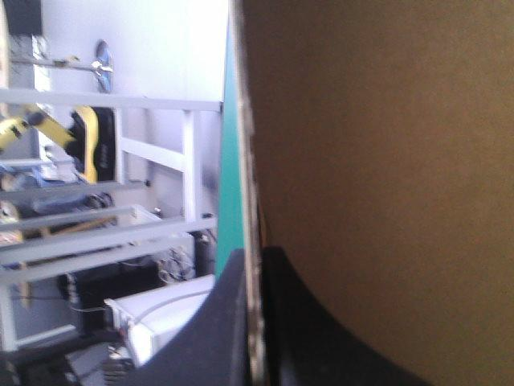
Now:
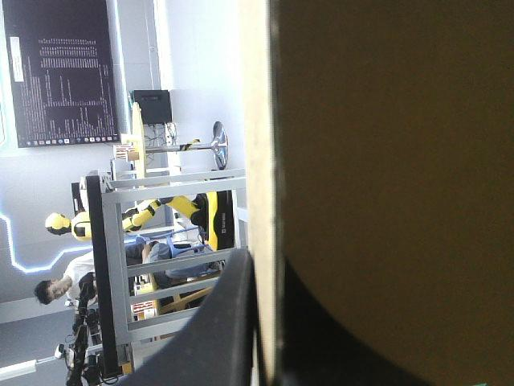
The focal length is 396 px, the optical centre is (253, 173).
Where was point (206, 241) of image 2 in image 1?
[83, 175]
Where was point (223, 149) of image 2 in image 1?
[107, 74]
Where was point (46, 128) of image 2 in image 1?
out of view
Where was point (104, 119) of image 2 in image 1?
out of view
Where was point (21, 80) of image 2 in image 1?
out of view
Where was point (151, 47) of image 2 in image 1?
out of view
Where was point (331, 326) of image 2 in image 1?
on the gripper
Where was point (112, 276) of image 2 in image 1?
out of view
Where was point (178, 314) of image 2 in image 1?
[51, 239]
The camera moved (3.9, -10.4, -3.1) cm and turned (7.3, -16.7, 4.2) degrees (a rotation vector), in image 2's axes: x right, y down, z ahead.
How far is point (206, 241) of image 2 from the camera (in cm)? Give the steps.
Same point in image 1: (83, 175)
Lens distortion: small
Corrected for the turn = (83, 175) rotated by (-7.3, 16.7, -4.2) degrees = (209, 232)
Shift in y = 232 - 241 = -9 px, too small to triangulate
Depth by eye ≈ 362.6 cm
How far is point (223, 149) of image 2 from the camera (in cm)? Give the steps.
Same point in image 1: (107, 74)
Lens distortion: small
Corrected for the turn = (107, 74) rotated by (-7.3, 16.7, -4.2) degrees = (226, 137)
Shift in y = 137 - 149 = -12 px
Pixels from centre = 137 - 173 = -36 px
Depth = (focal length × move down - pixels from centre × move ahead) / shift = (396 × (-10.4) - (-36) × (-3.1)) / (-12) = (-4118.4 - 111.6) / (-12) = -4230 / (-12) = 352.5 cm
